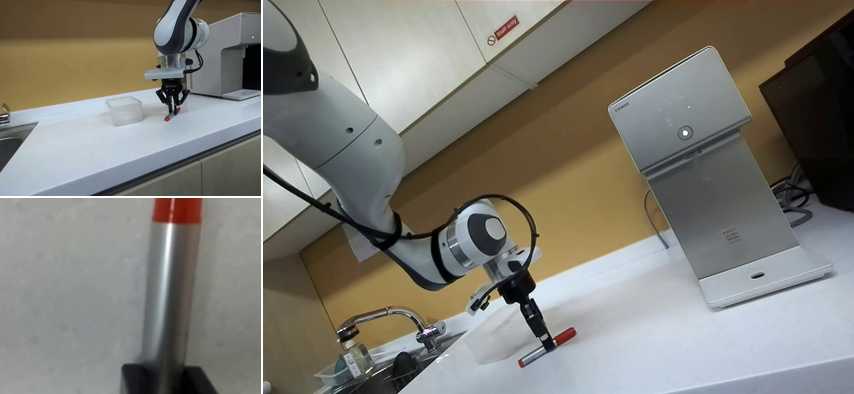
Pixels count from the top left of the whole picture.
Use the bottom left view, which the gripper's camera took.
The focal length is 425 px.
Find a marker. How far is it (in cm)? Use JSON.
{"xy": [172, 287], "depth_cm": 15.2}
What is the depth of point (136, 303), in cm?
16.5
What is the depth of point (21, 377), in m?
0.177
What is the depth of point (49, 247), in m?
0.157
